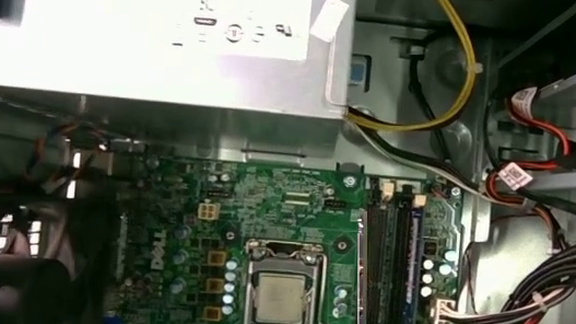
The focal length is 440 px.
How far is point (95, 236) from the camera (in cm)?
23.0
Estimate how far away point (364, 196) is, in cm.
29.5
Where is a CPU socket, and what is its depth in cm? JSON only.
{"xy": [285, 270], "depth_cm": 28.7}
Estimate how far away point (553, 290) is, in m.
0.245
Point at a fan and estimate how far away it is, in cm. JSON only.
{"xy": [51, 252], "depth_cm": 20.2}
